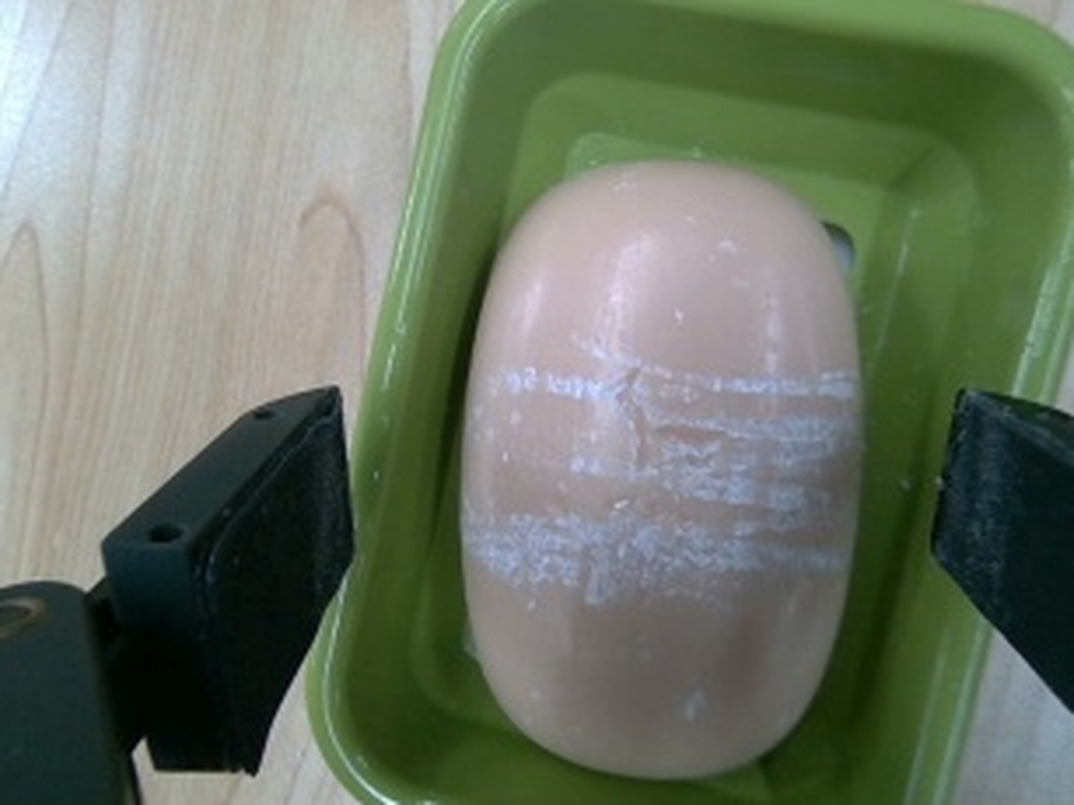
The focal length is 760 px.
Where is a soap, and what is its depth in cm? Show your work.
Location: (662, 488)
Edge pixels: (648, 774), (672, 162)
Apparent size = √((672 - 648)² + (774 - 162)²) = 612 px
Real size ≈ 8.6 cm
Distance from the camera = focal length × real size / apparent size = 760 × 8.6 / 612 = 10.7 cm
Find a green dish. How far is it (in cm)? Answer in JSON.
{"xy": [918, 110], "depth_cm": 10.9}
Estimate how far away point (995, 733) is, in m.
0.13
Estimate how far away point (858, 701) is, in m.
0.12
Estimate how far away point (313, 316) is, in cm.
14.5
